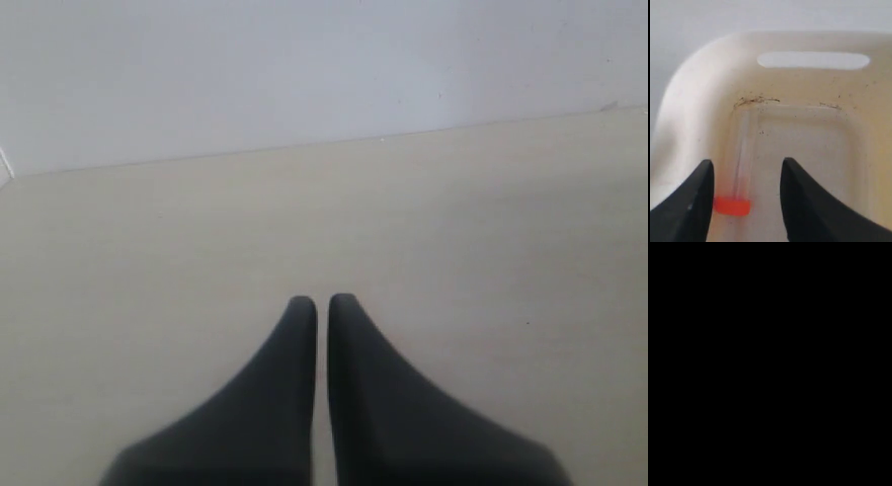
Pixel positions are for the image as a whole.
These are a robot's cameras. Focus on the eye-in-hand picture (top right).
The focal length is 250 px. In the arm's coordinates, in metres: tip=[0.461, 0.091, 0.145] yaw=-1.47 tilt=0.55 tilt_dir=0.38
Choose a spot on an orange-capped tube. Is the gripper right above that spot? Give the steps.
Orange-capped tube: pixel (737, 174)
Going straight down, the gripper lands at: (766, 165)
Gap right in the picture ≈ -0.030 m
Gap up in the picture ≈ -0.010 m
Picture right, in the arm's axes = (cos(yaw), sin(yaw)) = (cos(-1.47), sin(-1.47)) = (0.101, -0.995)
Picture up, in the arm's axes = (-sin(yaw), cos(yaw)) = (0.995, 0.101)
Move = gap right * picture right + gap up * picture up = -0.030 * (0.101, -0.995) + (-0.010) * (0.995, 0.101) = (-0.013, 0.029) m
Goal = tip + move = (0.461, 0.091) + (-0.013, 0.029) = (0.448, 0.120) m
Length of the move = sqrt((-0.013)^2 + 0.029^2) = 0.032 m
Lined up (within 0.02 m)? 0.032 >= 0.02, so no
